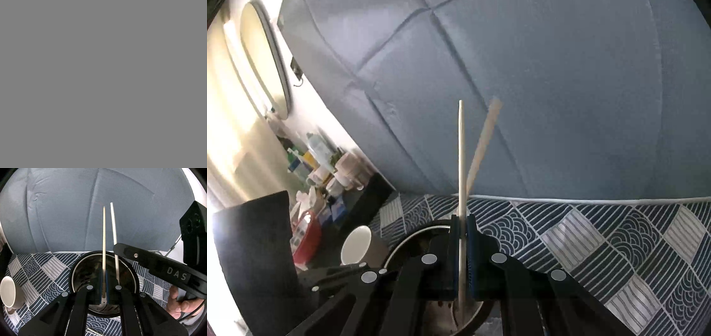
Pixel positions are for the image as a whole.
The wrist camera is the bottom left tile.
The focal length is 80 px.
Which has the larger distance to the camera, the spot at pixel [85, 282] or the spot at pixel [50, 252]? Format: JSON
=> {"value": "spot at pixel [50, 252]"}
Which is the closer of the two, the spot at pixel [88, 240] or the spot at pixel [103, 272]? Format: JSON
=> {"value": "spot at pixel [103, 272]"}
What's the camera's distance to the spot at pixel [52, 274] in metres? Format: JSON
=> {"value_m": 0.227}
